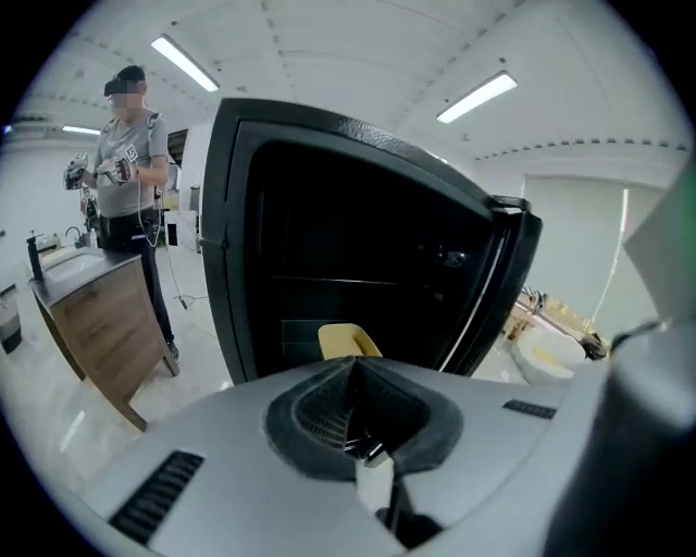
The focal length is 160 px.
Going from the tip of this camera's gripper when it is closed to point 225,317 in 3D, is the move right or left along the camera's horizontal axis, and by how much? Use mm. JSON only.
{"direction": "left", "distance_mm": 120}

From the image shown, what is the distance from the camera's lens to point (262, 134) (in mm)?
84

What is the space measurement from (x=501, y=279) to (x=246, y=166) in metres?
0.325

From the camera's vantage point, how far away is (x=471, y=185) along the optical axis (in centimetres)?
15.0

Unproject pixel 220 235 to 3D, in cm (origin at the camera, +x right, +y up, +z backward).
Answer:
(-9.6, 3.1, -10.1)

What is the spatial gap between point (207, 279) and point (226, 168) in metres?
0.087

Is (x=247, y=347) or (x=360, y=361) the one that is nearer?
(x=360, y=361)

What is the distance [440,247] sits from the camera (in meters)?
0.261

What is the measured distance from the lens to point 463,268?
24.5cm

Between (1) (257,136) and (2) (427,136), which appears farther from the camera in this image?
(2) (427,136)

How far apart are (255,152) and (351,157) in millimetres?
72

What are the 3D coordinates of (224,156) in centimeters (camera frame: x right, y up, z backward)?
(-8.7, 8.4, -8.1)

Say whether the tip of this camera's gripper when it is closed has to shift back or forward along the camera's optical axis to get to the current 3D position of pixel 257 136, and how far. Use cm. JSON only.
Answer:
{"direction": "back", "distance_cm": 2.7}

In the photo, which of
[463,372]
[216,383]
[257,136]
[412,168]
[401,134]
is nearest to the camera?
[257,136]

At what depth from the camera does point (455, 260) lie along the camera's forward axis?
24.6 centimetres

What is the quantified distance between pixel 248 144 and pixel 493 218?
0.959 ft

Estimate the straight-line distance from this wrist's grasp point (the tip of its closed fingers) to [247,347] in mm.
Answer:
119

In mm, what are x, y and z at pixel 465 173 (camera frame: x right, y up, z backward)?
(2493, 2250, -2750)

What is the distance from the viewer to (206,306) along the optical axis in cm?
130.5

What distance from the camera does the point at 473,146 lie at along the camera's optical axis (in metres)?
2.158

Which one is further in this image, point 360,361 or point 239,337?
point 239,337

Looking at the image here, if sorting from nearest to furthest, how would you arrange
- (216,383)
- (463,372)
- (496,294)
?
(496,294) → (463,372) → (216,383)

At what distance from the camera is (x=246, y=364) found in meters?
0.151

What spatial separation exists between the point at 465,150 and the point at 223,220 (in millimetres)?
4219

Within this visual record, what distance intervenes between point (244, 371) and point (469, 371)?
367 millimetres

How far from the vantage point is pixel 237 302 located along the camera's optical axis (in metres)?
0.125

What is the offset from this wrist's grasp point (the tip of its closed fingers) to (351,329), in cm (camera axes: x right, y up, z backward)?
(-0.4, -7.5, -28.9)
